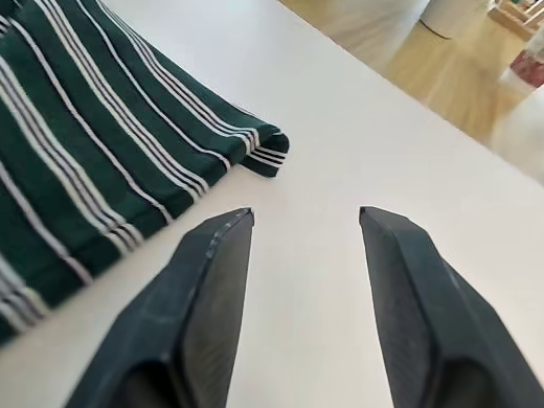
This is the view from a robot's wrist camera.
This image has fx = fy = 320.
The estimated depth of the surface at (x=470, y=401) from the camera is 0.050 meters.
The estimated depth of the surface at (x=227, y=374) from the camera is 0.075 meters.
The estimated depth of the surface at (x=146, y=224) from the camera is 0.157 meters.
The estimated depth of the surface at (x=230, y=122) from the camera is 0.200 meters.
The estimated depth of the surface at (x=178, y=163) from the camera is 0.179 meters.
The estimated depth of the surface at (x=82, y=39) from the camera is 0.198 meters.
